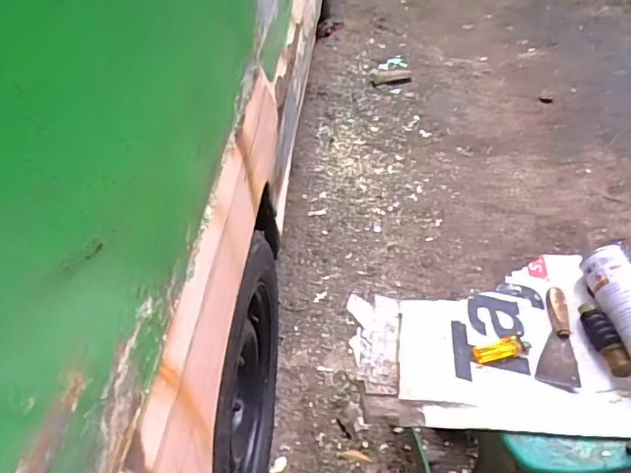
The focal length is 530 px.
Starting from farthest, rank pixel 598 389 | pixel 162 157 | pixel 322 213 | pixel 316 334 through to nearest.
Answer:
1. pixel 322 213
2. pixel 316 334
3. pixel 162 157
4. pixel 598 389

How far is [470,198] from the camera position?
154.5 cm

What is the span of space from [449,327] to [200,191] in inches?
17.97

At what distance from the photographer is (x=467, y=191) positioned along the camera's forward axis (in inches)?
61.16

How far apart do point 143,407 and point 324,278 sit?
104.0 centimetres

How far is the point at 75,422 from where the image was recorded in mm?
268

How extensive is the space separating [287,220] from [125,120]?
2.329 feet

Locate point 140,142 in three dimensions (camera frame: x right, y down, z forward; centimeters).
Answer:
(-28.6, -15.4, 86.5)

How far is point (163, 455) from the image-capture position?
392 millimetres

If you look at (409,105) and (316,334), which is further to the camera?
(409,105)

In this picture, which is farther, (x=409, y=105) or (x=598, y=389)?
(x=409, y=105)

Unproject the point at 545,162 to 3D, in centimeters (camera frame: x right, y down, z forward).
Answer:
(70.6, -22.8, 161.8)

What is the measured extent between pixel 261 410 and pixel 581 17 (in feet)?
6.613

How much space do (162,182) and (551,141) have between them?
129.4 cm

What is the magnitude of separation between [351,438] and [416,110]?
1.155 meters

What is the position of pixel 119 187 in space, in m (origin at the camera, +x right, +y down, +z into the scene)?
(-0.335, -0.084, 0.902)

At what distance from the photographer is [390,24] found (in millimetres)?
2266

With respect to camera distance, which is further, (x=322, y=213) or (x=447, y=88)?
(x=447, y=88)

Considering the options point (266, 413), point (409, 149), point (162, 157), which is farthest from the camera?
point (409, 149)

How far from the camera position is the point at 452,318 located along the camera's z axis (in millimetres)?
768

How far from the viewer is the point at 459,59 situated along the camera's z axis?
202.8cm

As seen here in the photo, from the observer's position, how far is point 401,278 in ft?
4.557

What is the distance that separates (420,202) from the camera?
154.2 centimetres
